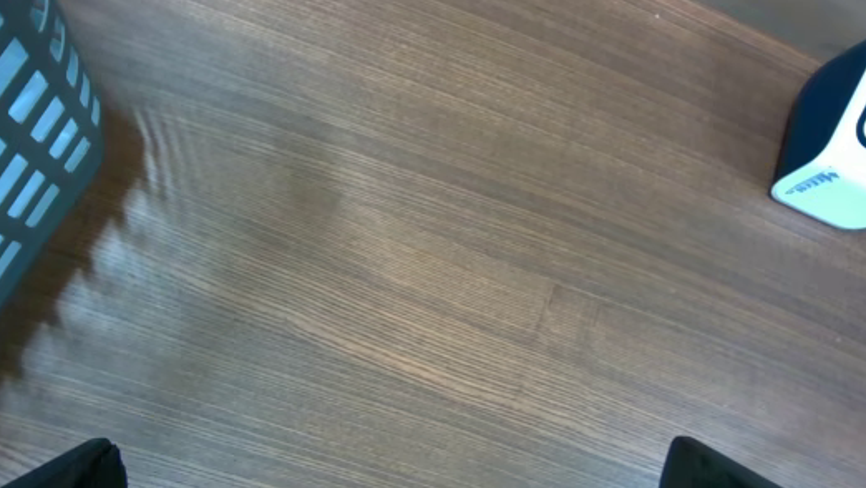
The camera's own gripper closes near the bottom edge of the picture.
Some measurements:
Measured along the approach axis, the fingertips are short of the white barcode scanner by 30.0 cm.
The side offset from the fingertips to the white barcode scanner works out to 31.9 cm right.
